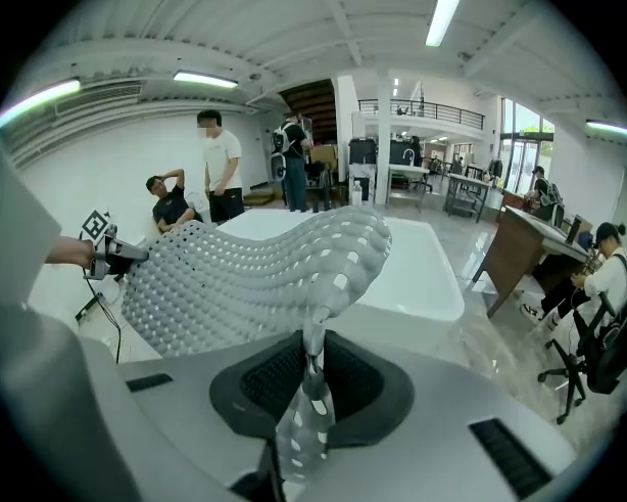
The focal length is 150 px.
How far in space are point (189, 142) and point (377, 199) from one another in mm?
4036

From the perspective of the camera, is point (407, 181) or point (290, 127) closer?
point (290, 127)

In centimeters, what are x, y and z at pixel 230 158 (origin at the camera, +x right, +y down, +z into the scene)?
(-84.3, -93.7, 132.7)

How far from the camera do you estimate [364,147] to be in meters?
2.73

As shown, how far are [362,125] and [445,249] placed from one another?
4.01 meters

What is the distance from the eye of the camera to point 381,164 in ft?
8.21

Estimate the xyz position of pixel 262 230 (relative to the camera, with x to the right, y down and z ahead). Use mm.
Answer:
(-336, -137, 991)

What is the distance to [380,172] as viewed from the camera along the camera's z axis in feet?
8.46

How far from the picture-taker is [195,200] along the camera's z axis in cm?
275.3

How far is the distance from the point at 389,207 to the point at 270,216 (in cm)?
247.5

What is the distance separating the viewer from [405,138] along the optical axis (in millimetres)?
2416

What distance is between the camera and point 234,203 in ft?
5.14

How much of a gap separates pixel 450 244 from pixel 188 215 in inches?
120.53

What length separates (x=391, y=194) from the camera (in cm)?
266.3

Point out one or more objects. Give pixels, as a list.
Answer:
- railed mezzanine (423, 109)

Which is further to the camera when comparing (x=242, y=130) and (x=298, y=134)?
(x=242, y=130)

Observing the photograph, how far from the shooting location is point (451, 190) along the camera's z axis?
219.1cm

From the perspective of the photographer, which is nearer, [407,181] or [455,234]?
[455,234]
